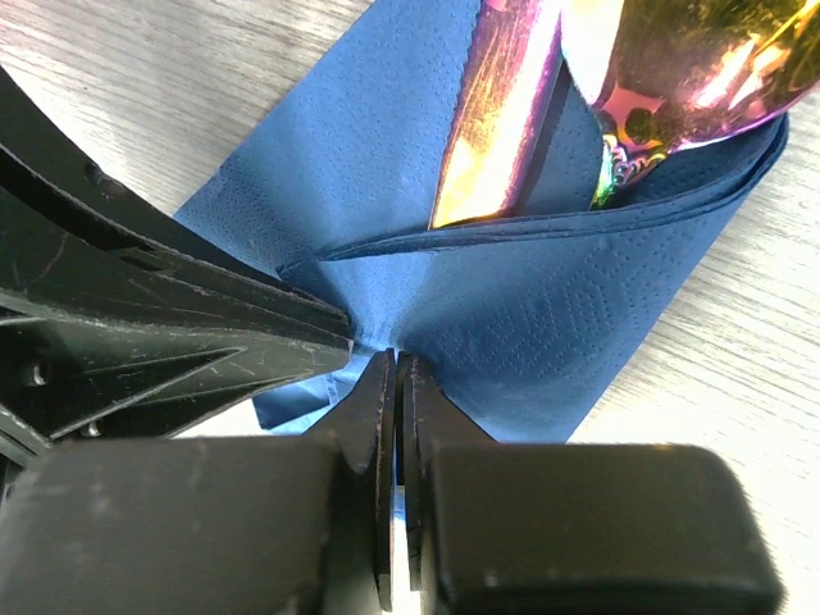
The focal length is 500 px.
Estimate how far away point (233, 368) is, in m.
0.138
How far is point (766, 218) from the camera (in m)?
0.094
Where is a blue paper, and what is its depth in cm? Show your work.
Pixel: (528, 308)
Endpoints: (285, 98), (631, 353)
Apparent size = sqrt((631 - 285)^2 + (353 - 98)^2) = 430 px
Actual size ≈ 10.3 cm
Distance from the camera = focal length * actual size / apparent size = 500 * 10.3 / 430 = 12.0 cm
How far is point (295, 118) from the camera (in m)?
0.128
